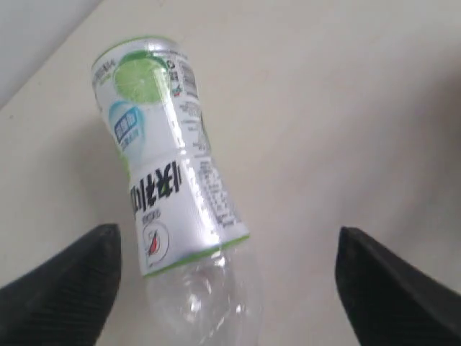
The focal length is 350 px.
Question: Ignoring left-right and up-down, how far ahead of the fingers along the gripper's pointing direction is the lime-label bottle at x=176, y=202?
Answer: That'd be 7.5 cm.

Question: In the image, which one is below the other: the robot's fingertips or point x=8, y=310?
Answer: Point x=8, y=310 appears below the robot's fingertips in the image.

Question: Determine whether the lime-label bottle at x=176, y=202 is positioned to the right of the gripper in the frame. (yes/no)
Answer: No

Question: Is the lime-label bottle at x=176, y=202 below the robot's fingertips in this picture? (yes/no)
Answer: No.

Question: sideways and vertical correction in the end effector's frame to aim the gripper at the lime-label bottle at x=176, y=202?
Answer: You'd move 3.1 cm left and 2.1 cm down.

